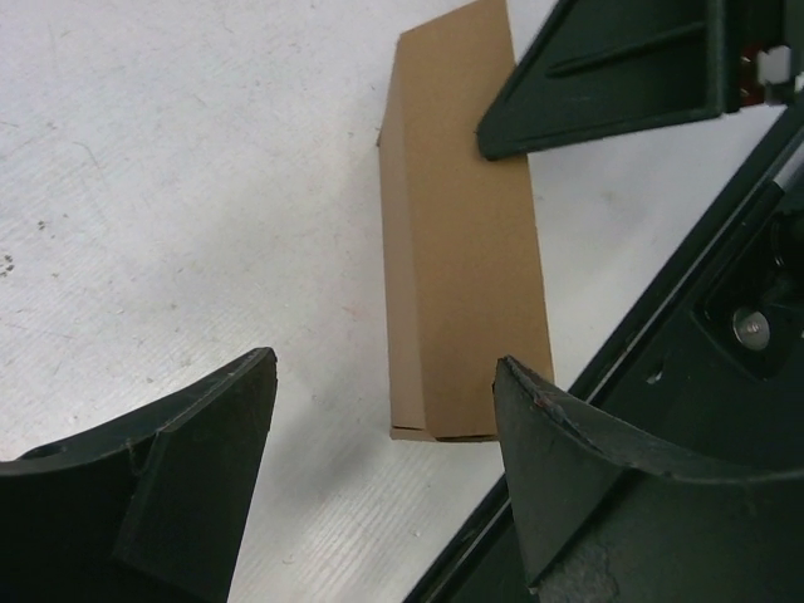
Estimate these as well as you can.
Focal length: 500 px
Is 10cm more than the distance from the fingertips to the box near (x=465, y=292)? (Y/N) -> Y
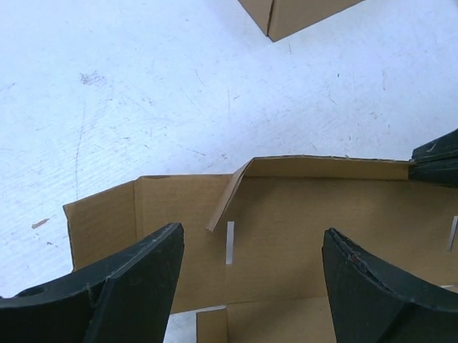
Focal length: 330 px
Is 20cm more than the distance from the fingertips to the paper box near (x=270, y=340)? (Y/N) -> Y
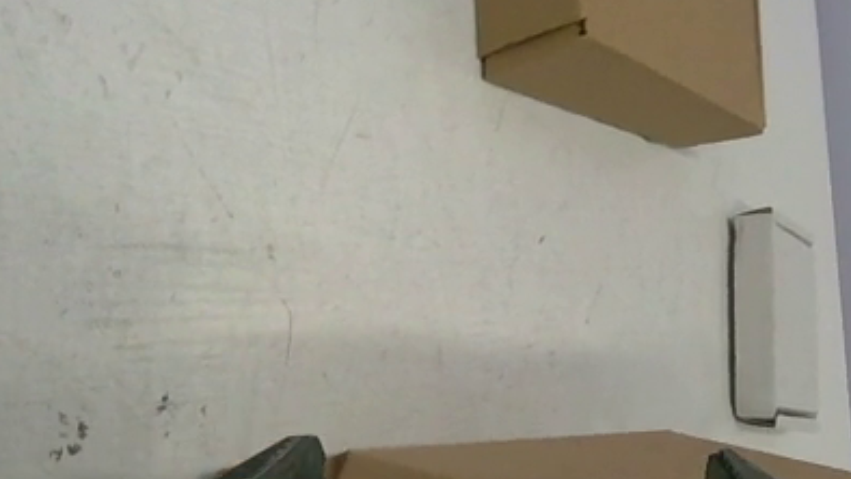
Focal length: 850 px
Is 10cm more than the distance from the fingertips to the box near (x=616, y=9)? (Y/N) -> N
